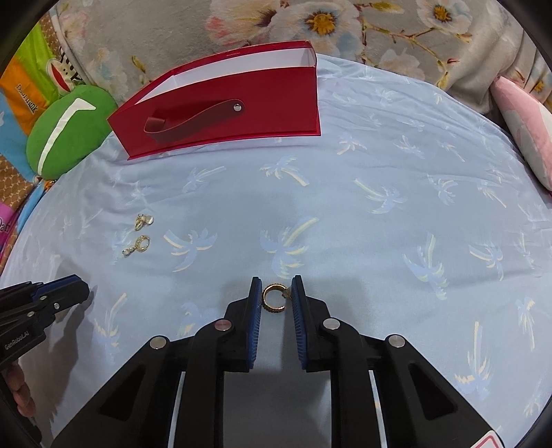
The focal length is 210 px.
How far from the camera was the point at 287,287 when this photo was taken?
129mm

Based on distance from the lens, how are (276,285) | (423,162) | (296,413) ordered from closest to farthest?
1. (296,413)
2. (276,285)
3. (423,162)

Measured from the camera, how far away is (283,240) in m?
0.153

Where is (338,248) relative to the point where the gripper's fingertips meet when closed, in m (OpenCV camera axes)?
(0.041, -0.025, 0.014)

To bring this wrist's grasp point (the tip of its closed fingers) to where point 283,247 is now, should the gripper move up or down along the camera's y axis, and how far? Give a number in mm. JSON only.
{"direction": "up", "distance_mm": 25}

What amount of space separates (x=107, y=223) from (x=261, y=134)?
0.222m

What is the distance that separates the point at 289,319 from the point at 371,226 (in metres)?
0.092

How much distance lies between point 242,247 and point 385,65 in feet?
1.798

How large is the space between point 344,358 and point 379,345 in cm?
2.1

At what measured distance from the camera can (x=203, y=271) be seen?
14.3 cm

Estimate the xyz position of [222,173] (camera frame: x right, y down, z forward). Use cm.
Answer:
(-5.8, -6.1, 21.4)

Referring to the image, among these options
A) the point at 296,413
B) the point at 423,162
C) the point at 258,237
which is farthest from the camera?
the point at 423,162

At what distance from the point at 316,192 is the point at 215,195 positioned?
92 millimetres

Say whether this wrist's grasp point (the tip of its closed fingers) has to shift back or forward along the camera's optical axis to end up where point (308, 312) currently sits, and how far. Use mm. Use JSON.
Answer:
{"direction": "back", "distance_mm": 41}

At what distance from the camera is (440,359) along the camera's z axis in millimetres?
83

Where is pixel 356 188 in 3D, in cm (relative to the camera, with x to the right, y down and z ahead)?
(7.1, -3.9, 18.0)

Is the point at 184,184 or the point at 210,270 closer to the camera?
the point at 210,270

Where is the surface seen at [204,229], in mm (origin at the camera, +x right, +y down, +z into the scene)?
(-59, -2, 167)

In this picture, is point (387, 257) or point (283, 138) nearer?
point (387, 257)

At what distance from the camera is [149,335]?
4.47 inches

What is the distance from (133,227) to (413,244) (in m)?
0.250

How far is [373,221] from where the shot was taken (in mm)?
154

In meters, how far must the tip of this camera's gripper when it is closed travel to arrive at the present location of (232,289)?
0.030

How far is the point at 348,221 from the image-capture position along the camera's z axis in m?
0.157

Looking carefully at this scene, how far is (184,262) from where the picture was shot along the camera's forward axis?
0.149m

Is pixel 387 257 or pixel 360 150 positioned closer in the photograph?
pixel 387 257

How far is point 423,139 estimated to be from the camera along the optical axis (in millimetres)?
236
